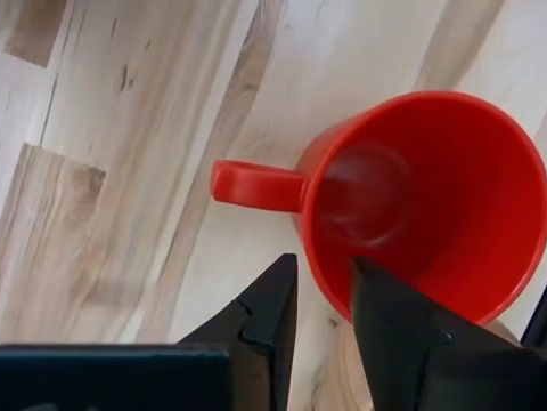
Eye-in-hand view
Question: If the picture were rotated 90 degrees clockwise, would the red handled mug at <430, 206> appear above or below the handle at <253, 185>?
Answer: below

Question: If a ripple spread out evenly in all directions from the camera, which object would it pass first, the handle at <253, 185> or the red handled mug at <430, 206>?
Answer: the handle

Question: Listing them left to right as the camera sees them, which should I name first, the handle at <253, 185> or the red handled mug at <430, 206>?
Answer: the handle

Question: With depth measured from the camera, does `depth(the handle at <253, 185>) > depth(the red handled mug at <430, 206>)` hold?
Answer: no

